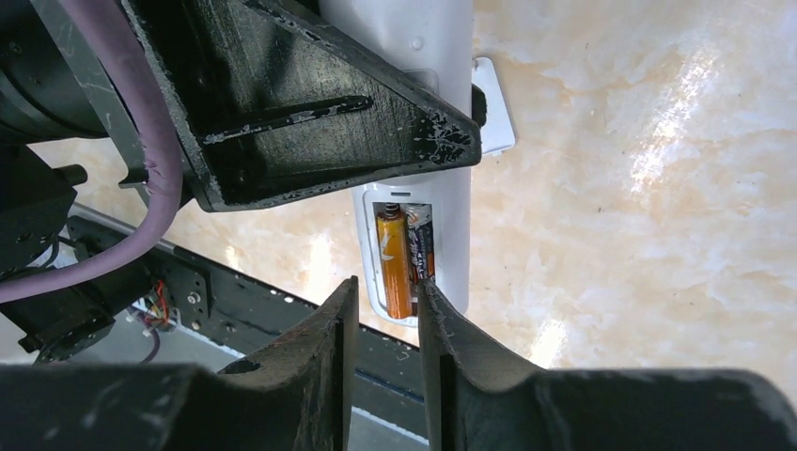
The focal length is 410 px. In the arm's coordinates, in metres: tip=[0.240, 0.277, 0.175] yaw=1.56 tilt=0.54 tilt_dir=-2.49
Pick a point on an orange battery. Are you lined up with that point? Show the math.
Orange battery: at (391, 234)
Spot straight below the gripper: (395, 272)
Offset right in the picture ≈ -0.001 m
Offset up in the picture ≈ 0.017 m
Picture right, in the arm's axes = (cos(yaw), sin(yaw)) = (cos(1.56), sin(1.56)) = (0.011, 1.000)
Picture up, in the arm's axes = (-sin(yaw), cos(yaw)) = (-1.000, 0.011)
Move = offset right * picture right + offset up * picture up = -0.001 * (0.011, 1.000) + 0.017 * (-1.000, 0.011) = (-0.017, -0.001) m
Goal = tip + move = (0.240, 0.277) + (-0.017, -0.001) = (0.223, 0.276) m
Length of the move = sqrt((-0.017)^2 + (-0.001)^2) = 0.017 m
Lined up (within 0.02 m)? 0.017 < 0.02, so yes
